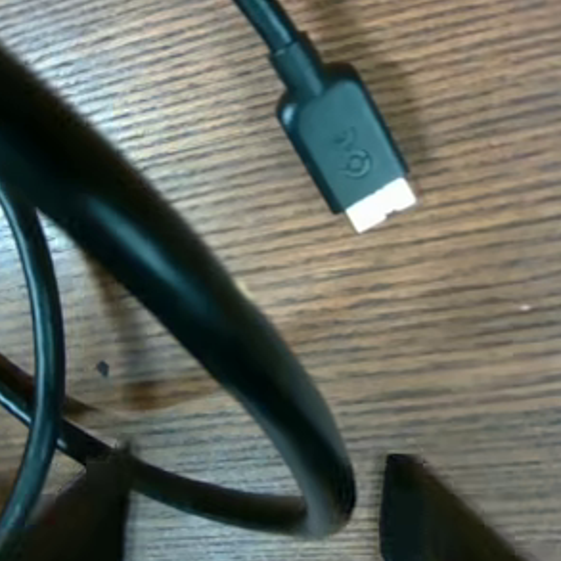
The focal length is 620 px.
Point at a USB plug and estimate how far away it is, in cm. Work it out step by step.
Location: (332, 121)
Opposite edges: (289, 46), (386, 216)
Size in the image = √((386 − 289)² + (216 − 46)²) = 196 px
True size ≈ 3.3 cm
Depth = focal length × true size / size in the image = 620 × 3.3 / 196 = 10.4 cm
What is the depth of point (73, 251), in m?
0.129
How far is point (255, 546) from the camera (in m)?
0.137
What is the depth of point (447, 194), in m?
0.112
